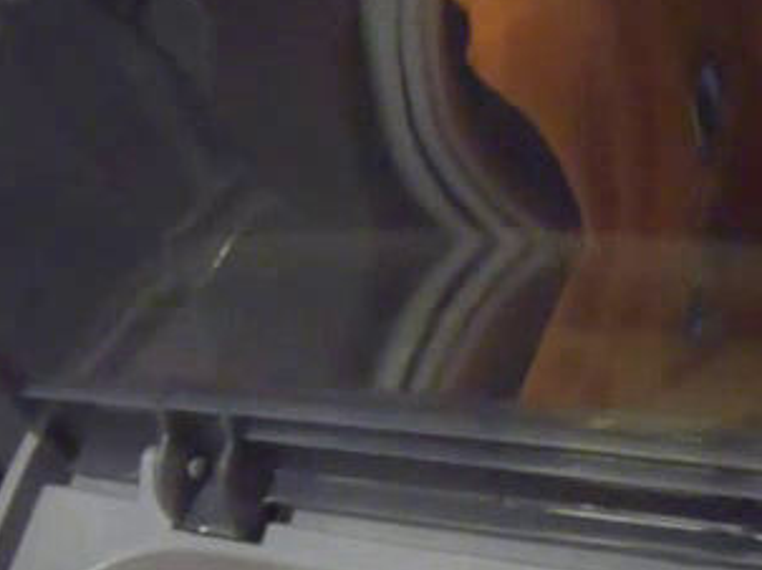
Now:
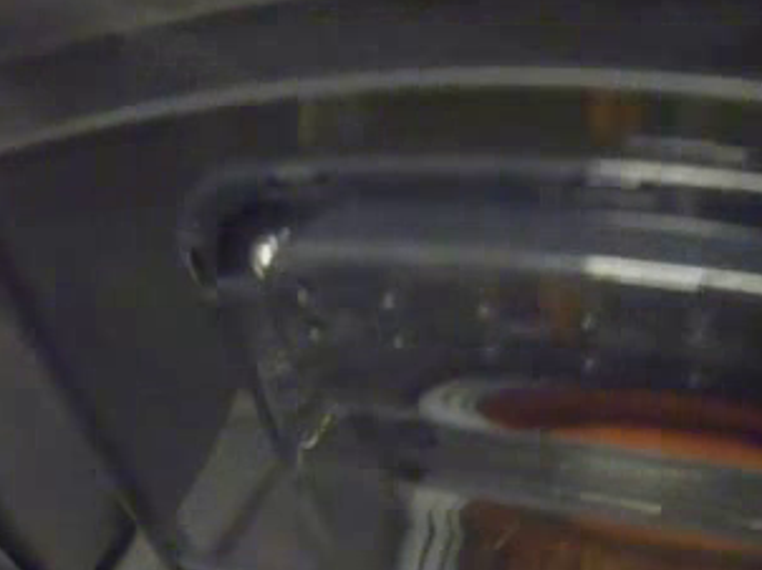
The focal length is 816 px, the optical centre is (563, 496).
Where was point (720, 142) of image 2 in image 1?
moved
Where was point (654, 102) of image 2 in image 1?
moved
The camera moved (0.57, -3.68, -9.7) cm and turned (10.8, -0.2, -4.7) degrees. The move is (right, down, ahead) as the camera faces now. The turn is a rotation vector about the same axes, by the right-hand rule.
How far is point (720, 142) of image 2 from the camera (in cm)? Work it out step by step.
In image 1: it moved, so can't triangulate
Depth by eye: about 11.4 cm
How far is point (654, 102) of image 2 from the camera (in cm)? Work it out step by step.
In image 1: it moved, so can't triangulate
Depth by eye: about 11.2 cm
